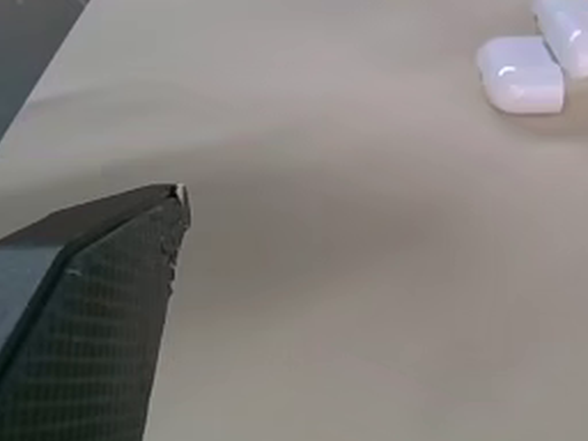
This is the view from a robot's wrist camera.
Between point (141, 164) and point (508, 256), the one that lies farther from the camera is point (141, 164).
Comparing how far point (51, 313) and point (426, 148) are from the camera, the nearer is point (51, 313).
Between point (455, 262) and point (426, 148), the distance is 7.8 cm.
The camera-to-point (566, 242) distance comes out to 30.9 cm.
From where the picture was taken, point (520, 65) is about 38.2 cm away.
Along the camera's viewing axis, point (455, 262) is 30.1 cm out.
